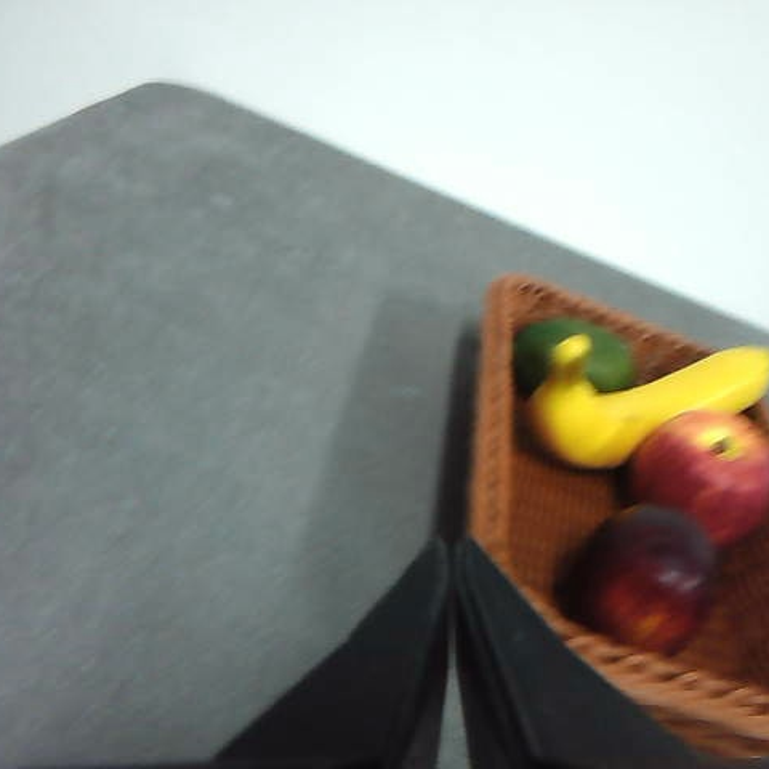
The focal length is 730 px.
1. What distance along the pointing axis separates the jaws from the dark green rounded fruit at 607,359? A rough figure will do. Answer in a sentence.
Along where the gripper points, the separation between its tips and the dark green rounded fruit at 607,359 is 0.31 metres.
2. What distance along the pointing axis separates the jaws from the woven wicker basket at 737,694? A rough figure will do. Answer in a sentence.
Along where the gripper points, the separation between its tips and the woven wicker basket at 737,694 is 0.10 metres.
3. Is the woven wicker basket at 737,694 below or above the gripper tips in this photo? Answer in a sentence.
The woven wicker basket at 737,694 appears below the gripper tips in the photo.
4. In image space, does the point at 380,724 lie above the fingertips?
No.
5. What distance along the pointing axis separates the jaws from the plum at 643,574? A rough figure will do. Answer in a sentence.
Along where the gripper points, the separation between its tips and the plum at 643,574 is 0.14 metres.
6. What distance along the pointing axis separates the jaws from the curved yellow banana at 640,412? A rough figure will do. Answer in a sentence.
Along where the gripper points, the separation between its tips and the curved yellow banana at 640,412 is 0.27 metres.
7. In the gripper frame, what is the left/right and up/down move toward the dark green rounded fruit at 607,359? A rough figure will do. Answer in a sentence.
Move the gripper 0.09 metres to the right and 0.07 metres down.
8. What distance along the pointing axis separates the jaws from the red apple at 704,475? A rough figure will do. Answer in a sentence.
Along where the gripper points, the separation between its tips and the red apple at 704,475 is 0.21 metres.
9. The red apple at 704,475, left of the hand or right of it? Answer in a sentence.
In this image, the red apple at 704,475 sits on the gripper's right.
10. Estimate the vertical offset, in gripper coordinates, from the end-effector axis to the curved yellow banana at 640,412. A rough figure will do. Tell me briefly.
The gripper should go 0.09 metres down.
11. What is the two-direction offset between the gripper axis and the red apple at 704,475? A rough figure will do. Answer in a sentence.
The gripper should go 0.12 metres to the right and 0.09 metres down.
